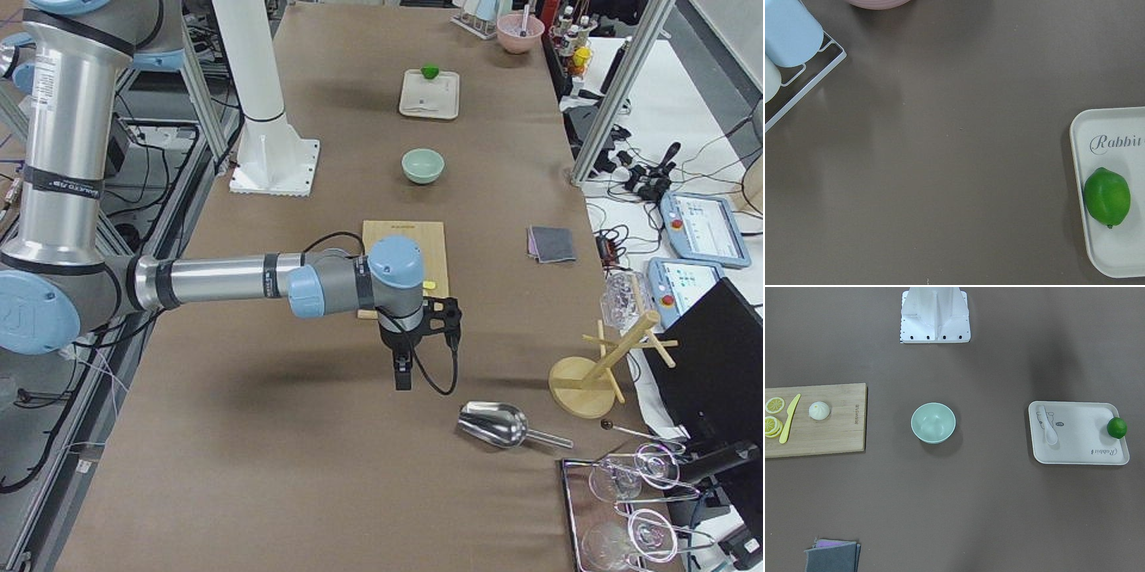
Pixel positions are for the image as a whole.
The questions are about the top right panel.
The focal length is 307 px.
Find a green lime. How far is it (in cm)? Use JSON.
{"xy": [1107, 197], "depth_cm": 37.3}
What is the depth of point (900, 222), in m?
0.41
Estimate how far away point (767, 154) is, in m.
0.42
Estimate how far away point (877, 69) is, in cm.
45.1
